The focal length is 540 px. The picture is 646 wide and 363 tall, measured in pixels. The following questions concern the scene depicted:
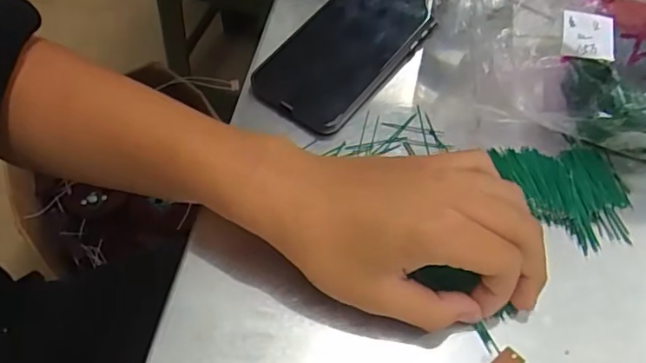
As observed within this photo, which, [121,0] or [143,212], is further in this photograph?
[121,0]

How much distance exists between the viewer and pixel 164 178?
1.039 feet

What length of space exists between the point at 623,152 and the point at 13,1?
41.8cm

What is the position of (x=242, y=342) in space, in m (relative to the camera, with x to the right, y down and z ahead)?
(-0.046, 0.093, 0.311)

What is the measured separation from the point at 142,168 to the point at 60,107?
2.73 inches

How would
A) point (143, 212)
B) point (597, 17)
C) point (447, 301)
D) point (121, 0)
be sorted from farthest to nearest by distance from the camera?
1. point (121, 0)
2. point (143, 212)
3. point (597, 17)
4. point (447, 301)

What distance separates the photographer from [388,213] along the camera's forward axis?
262 millimetres

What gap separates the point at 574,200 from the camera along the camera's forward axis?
1.159 ft

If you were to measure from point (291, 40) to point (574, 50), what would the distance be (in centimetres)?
19.6

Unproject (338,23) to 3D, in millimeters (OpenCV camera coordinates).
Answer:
(12, -123, 418)

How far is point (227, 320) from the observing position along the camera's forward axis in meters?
0.32

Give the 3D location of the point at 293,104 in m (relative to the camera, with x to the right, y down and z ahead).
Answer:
(-0.021, -0.054, 0.380)

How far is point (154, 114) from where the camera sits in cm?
31.5

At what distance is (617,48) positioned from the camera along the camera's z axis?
0.33 metres

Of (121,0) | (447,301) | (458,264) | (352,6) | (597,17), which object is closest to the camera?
(458,264)

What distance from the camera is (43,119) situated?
33.1 cm

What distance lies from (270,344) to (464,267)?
4.66 inches

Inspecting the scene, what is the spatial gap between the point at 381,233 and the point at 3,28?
0.878 ft

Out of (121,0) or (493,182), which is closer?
(493,182)

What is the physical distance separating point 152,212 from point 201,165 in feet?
1.83

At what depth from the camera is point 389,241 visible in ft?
0.86

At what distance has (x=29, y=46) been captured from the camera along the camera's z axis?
333 millimetres

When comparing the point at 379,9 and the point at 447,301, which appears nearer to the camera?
the point at 447,301
